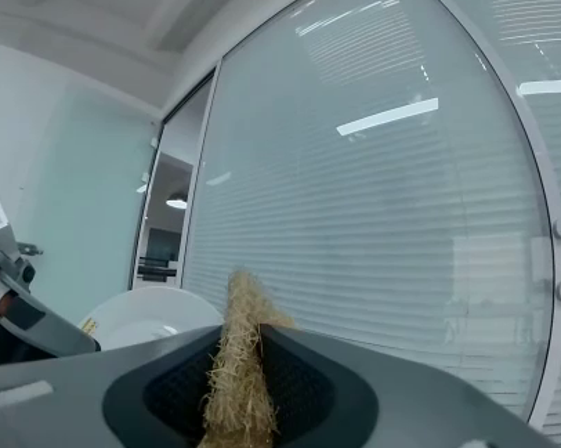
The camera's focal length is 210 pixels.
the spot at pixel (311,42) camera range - 63.7 centimeters
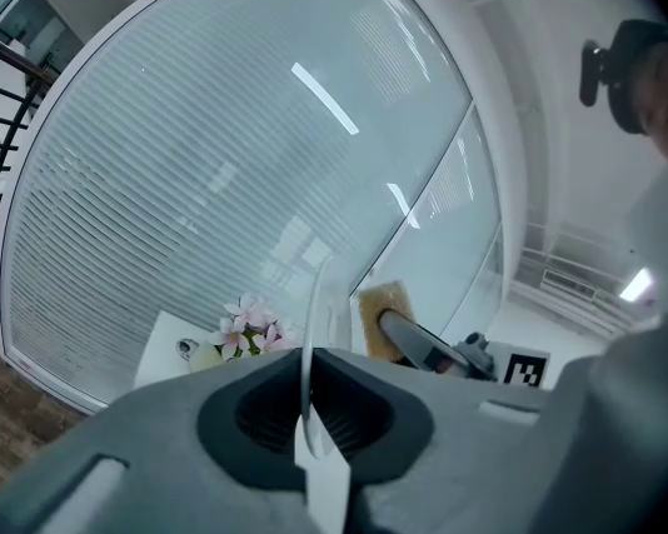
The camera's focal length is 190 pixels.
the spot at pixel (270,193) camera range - 44.5 centimeters
